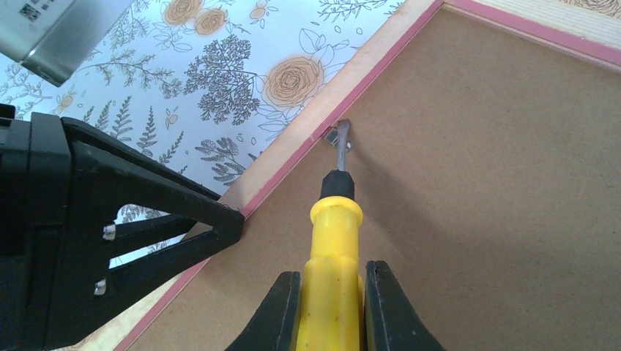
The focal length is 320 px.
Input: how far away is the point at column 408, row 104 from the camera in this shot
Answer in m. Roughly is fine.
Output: 0.16 m
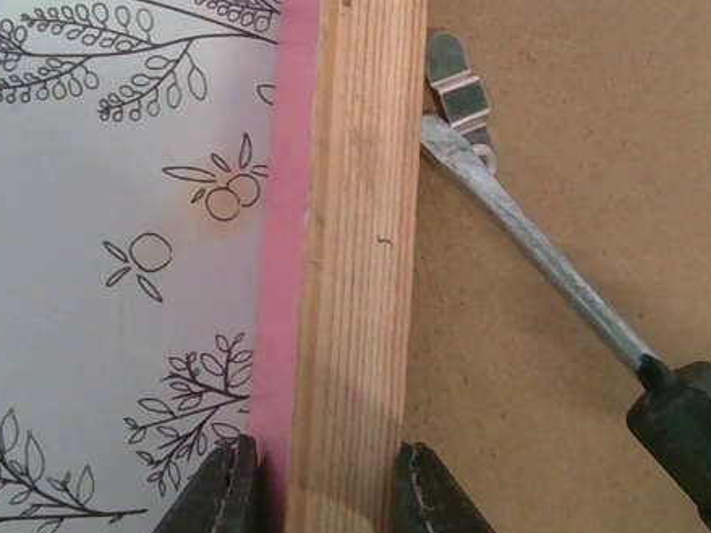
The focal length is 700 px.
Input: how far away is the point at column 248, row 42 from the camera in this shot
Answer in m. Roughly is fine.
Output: 0.10 m
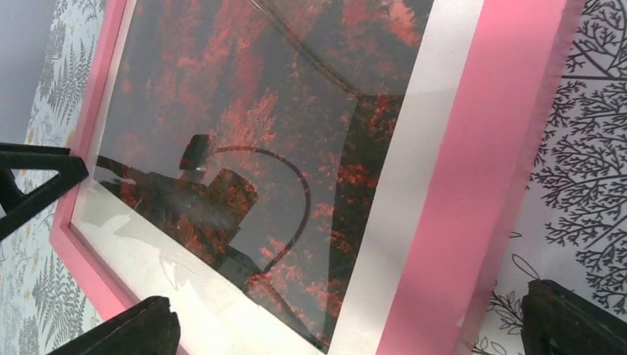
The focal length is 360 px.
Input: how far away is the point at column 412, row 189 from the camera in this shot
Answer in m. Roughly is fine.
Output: 0.12 m
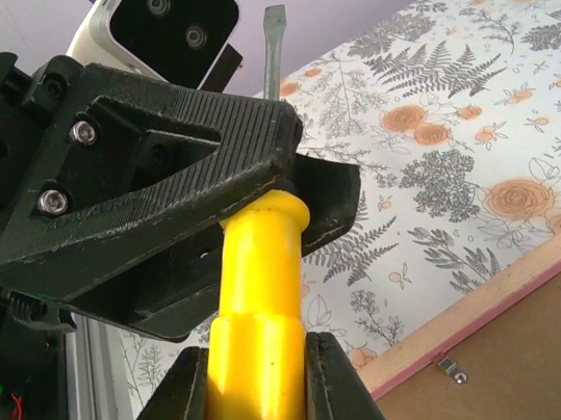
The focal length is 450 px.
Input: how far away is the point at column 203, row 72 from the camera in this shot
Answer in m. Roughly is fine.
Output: 0.17 m
